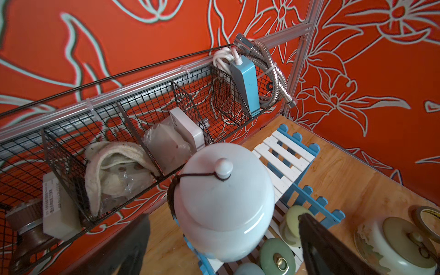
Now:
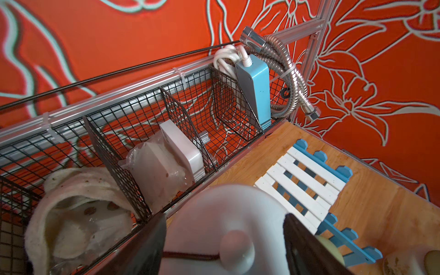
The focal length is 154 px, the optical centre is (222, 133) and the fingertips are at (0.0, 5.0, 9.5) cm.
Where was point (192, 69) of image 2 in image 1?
[195, 66]
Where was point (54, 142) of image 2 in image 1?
[94, 120]
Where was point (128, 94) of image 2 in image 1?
[146, 85]
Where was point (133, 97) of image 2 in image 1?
[150, 88]
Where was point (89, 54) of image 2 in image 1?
[119, 55]
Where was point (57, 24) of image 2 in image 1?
[100, 33]
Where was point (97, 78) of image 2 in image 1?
[125, 73]
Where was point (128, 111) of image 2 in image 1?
[146, 99]
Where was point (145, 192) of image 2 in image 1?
[159, 160]
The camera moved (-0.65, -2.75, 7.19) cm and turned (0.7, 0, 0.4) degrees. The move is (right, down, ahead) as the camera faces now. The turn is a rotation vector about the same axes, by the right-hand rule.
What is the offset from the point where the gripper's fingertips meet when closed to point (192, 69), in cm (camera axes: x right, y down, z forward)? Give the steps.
In image 1: (195, 66)
Lens distortion: small
Without the rotation = (195, 66) rotated by (-0.7, 0, -0.4) degrees = (195, 68)
Disparity in x = 195 − 192 = 3 px, too small to triangulate
Depth ≈ 29.4 cm
Right of the camera ≈ -5.7 cm
Down from the camera ≈ -11.4 cm
From the fingertips = (right, down, depth) − fingertips = (-5.7, -11.4, 29.4) − (0.0, 5.0, 9.5) = (-5.7, -16.4, 19.9) cm
Between the fingers? no
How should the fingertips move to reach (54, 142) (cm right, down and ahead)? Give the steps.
In image 1: (94, 120)
Lens distortion: small
Without the rotation = (94, 120) rotated by (-0.7, 0, -0.4) degrees = (94, 123)
Disparity in x = 94 − 54 = 40 px
Pixels from centre = 94 − 222 = -128 px
Depth = (focal length × move right − pixels from centre × move ahead) / disparity = (154 × (-0.65) − (-128) × 7.19) / 40 = (-100.1 − (-920.32)) / 40 = 820.22 / 40 = 20.5 cm
Right of the camera = (x − centre x) × depth / focal length = (54 − 222) × 20.5 / 154 = -22.4 cm
Down from the camera = (y − centre y) × depth / focal length = (142 − 133) × 20.5 / 154 = 1.2 cm
From the fingertips = (right, down, depth) − fingertips = (-22.4, 1.2, 20.5) − (0.0, 5.0, 9.5) = (-22.4, -3.8, 11.0) cm
Between the fingers? no
